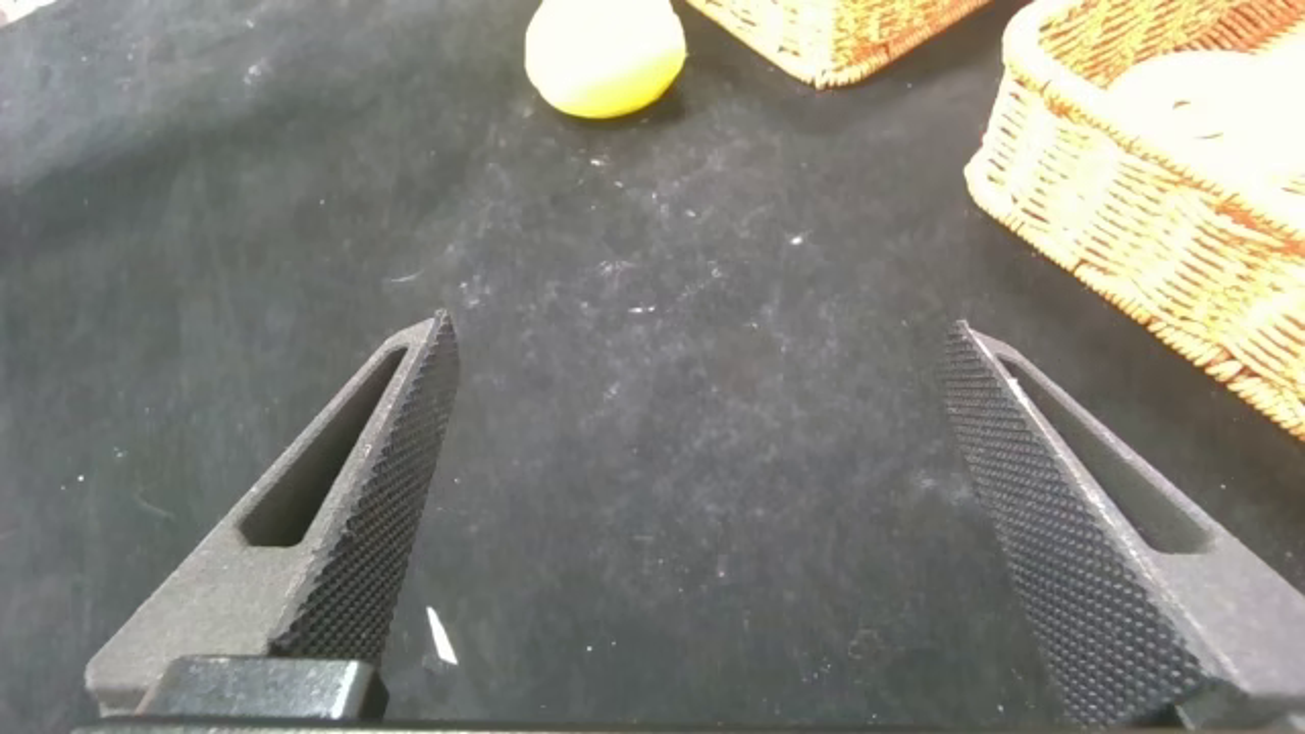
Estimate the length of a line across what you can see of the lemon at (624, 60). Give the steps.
Physical size ≈ 8.2 cm
Opposite edges: (525, 60), (684, 60)
Size in pixels = 684 - 525 = 159 px
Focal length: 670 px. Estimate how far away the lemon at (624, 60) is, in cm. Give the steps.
Depth = focal length × physical size / size in pixels = 670 × 8.2 / 159 = 34.6 cm
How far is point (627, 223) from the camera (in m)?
0.318
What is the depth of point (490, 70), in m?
0.405
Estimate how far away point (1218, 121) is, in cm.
23.2
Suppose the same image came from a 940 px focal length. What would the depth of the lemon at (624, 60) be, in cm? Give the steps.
Depth = focal length × physical size / size in pixels = 940 × 8.2 / 159 = 48.5 cm
